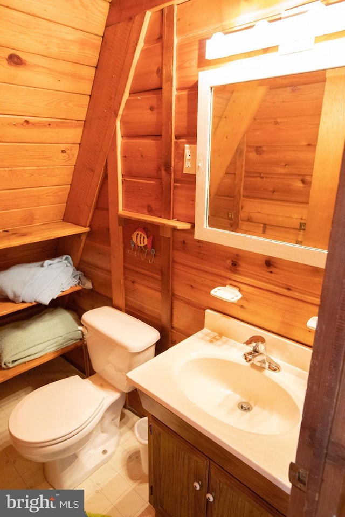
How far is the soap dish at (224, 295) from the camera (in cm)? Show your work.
Opposite edges: (213, 288), (241, 298)
Actual span ≈ 12.1 cm
Span in pixels = √((241 - 213)² + (298 - 288)²) = 30 px
Focal length ≈ 320 px
Depth = focal length · actual span / span in pixels = 320 · 12.1 / 30 = 129.1 cm
